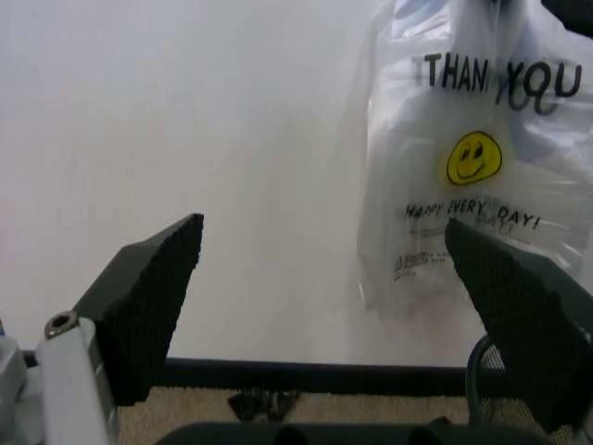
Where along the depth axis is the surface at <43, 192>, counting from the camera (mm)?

It's roughly 469 mm from the lens.

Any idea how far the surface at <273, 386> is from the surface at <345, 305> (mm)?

Around 182 mm.

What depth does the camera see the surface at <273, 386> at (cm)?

Roughly 57.0 cm from the viewpoint.

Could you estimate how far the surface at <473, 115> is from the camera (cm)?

Estimated at 40.2 cm.

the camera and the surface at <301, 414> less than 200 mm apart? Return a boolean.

false

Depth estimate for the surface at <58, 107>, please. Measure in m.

That's 0.434 m.

